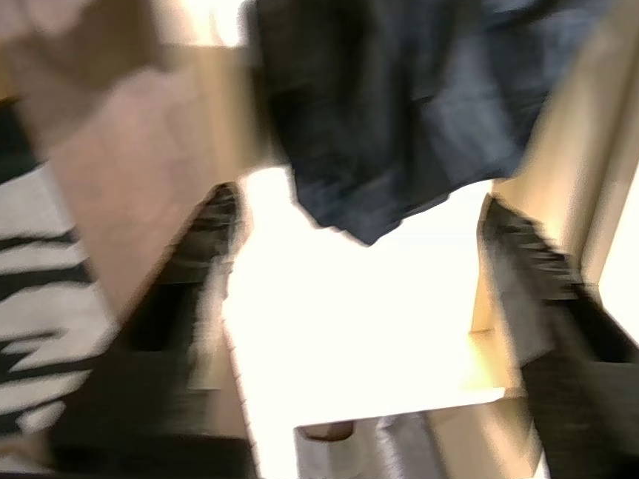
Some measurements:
the surface at <153, 178> distance from lens: 25.3 inches
farther from lens, the surface at <21, 21> or the surface at <8, 332>: the surface at <8, 332>
depth of the surface at <28, 60>: 21.3 inches
larger camera distance the surface at <83, 271> or the surface at <509, 457>: the surface at <83, 271>
distance camera to the surface at <145, 58>: 22.0 inches
dist the surface at <153, 178> to the surface at <28, 60>: 7.6 inches
true distance the surface at <509, 457> to the surface at <21, 21>: 24.9 inches
